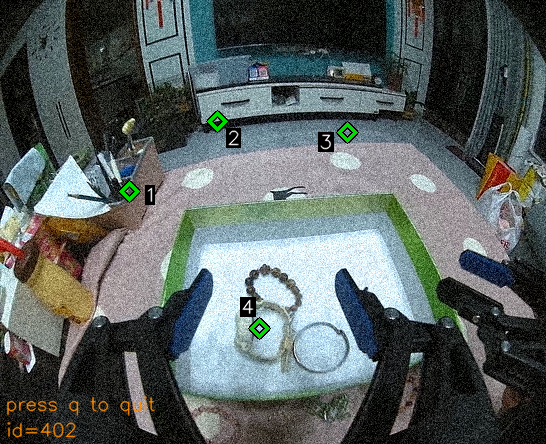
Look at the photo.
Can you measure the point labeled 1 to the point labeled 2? Approximately 153.9 cm
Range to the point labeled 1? Approximately 29.9 cm
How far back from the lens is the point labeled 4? Approximately 21.1 cm
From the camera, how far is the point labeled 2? Approximately 161.6 cm
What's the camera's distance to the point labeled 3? Approximately 160.2 cm
